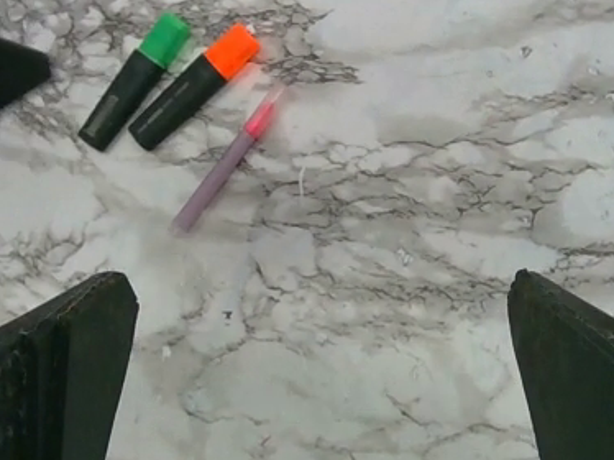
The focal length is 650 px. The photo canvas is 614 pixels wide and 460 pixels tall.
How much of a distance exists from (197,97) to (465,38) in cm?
17.9

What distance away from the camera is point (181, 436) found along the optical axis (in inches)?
15.68

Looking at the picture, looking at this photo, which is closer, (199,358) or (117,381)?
(117,381)

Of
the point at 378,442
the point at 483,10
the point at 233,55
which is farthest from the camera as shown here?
the point at 233,55

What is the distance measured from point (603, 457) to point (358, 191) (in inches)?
12.12

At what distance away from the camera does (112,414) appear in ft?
0.46

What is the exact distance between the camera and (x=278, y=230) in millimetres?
407

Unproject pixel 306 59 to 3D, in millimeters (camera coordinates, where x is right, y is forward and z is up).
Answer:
(0, 426, 113)

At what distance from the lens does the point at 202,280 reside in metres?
0.42

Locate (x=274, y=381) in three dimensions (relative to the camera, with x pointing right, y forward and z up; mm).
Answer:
(-19, 388, -90)

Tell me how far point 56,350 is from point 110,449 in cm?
32.9

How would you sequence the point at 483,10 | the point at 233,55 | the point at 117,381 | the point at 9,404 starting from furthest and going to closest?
1. the point at 233,55
2. the point at 483,10
3. the point at 117,381
4. the point at 9,404

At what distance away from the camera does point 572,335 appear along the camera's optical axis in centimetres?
10.6

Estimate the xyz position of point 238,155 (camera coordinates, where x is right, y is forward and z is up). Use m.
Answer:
(-0.043, 0.417, 0.048)

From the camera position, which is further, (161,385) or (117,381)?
(161,385)

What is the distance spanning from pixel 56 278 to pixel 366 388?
22.7 cm

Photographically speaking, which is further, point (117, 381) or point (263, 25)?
point (263, 25)

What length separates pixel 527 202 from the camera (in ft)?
1.20

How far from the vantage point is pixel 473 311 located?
0.36 metres

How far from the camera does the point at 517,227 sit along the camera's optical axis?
36.3 centimetres

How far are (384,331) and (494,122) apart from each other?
140 mm

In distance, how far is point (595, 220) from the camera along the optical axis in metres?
0.35

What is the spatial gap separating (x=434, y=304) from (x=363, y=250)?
0.174ft
